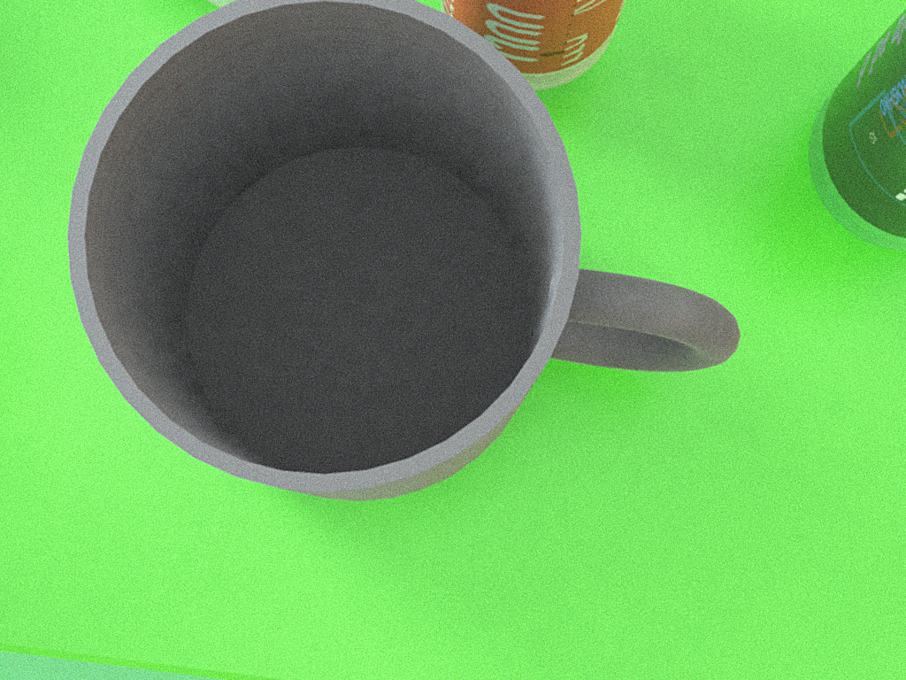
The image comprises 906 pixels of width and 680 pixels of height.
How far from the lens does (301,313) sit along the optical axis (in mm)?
385

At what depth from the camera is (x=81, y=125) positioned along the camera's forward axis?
1.294ft

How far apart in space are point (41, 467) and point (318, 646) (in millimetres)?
79

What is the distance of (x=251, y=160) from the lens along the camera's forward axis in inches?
14.55

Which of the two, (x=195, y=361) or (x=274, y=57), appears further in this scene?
(x=195, y=361)

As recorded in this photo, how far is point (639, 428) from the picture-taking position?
386mm

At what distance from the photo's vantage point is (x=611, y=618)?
381mm

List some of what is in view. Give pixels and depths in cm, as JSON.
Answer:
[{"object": "mug", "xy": [346, 249], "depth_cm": 38.7}]

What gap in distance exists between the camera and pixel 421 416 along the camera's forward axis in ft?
1.255

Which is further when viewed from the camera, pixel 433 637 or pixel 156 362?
pixel 433 637

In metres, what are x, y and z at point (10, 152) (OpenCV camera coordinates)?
(-0.108, -0.046, 0.393)

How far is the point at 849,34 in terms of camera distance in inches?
15.66

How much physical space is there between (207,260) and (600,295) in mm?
129

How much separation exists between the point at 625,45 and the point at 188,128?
128 millimetres

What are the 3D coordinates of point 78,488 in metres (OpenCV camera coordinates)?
(-0.090, 0.035, 0.384)

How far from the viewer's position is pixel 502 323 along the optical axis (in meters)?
0.385

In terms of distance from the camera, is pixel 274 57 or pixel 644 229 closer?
pixel 274 57

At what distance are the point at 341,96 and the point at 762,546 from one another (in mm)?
146
